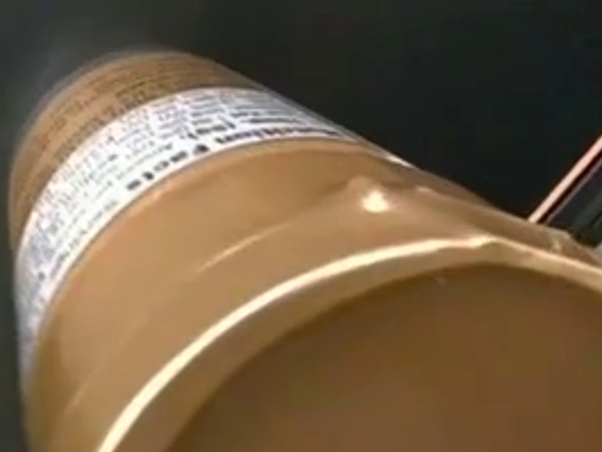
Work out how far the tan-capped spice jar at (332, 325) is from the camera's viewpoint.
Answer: 0.059 metres
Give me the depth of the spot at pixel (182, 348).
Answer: 0.056 metres
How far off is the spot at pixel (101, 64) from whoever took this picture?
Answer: 0.149 metres
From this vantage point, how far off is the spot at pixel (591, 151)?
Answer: 0.212 metres
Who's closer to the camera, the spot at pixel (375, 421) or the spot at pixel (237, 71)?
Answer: the spot at pixel (375, 421)
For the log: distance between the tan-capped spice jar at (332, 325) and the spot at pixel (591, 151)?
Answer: 0.172 metres
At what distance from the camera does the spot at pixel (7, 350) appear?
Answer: 0.167 metres
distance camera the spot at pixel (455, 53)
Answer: 0.186 metres
